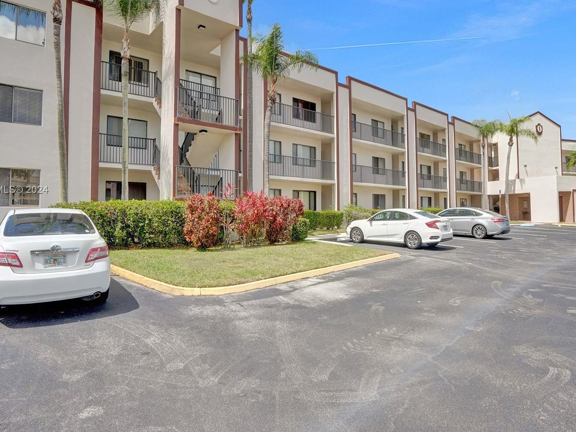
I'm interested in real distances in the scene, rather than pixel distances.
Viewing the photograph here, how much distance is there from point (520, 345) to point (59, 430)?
5.00 m

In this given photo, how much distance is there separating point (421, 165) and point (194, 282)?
104ft

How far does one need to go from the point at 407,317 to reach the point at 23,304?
5.90m

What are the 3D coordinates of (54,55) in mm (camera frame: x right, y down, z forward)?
(-9177, -6299, 14136)

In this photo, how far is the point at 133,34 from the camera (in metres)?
16.8

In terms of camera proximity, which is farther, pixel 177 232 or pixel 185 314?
pixel 177 232

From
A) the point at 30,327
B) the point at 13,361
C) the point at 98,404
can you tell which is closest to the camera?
the point at 98,404

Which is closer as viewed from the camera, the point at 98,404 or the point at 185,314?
the point at 98,404

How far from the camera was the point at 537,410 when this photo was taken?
3.41m

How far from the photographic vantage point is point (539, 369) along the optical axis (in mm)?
4224

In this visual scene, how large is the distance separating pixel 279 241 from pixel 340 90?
15.3 meters

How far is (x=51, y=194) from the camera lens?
14.7 metres

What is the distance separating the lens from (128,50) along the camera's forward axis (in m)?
14.9

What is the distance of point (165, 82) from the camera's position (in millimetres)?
16348

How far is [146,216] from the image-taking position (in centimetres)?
1222

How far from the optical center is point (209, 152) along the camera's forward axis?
18922mm

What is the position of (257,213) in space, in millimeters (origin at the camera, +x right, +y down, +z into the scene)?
(-1089, -107, 13303)

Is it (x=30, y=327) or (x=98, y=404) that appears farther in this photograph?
(x=30, y=327)

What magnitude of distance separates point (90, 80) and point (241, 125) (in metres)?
7.22

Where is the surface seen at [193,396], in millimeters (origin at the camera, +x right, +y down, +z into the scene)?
(-861, 1630, 3526)

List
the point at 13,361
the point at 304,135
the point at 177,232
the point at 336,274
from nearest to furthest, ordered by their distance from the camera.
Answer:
the point at 13,361
the point at 336,274
the point at 177,232
the point at 304,135

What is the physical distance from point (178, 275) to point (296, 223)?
24.2 ft

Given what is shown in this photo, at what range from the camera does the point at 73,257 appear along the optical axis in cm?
559
